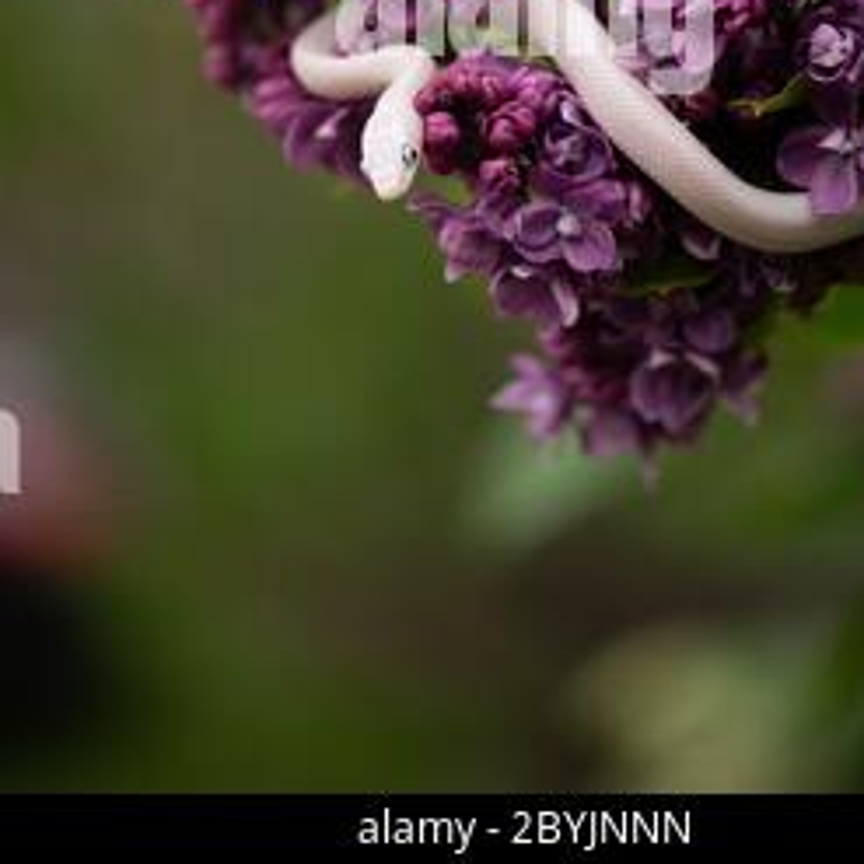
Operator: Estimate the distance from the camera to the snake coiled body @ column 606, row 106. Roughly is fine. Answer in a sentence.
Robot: Seen from the camera, the snake coiled body @ column 606, row 106 lies at a depth of 61 centimetres.
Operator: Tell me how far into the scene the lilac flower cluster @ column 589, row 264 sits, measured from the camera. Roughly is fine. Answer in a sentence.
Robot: The lilac flower cluster @ column 589, row 264 has a depth from the camera of 61 centimetres.
